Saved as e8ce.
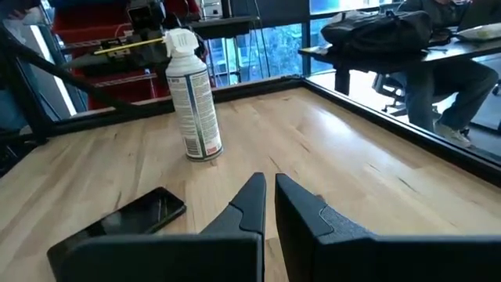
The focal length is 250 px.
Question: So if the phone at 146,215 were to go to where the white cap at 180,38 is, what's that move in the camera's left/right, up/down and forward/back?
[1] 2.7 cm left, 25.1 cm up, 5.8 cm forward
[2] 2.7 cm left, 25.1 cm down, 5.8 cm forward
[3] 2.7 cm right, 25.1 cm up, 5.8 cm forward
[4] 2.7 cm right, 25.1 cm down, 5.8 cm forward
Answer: [3] 2.7 cm right, 25.1 cm up, 5.8 cm forward

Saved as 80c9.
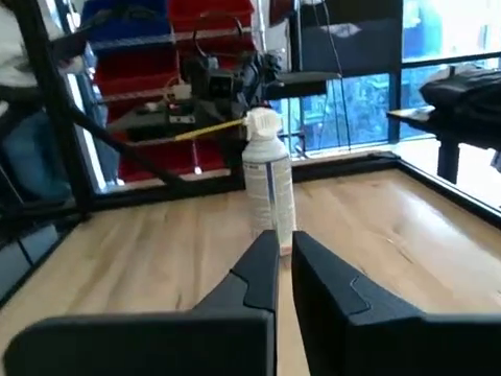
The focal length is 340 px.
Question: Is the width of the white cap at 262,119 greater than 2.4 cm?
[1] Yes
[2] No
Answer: [1] Yes

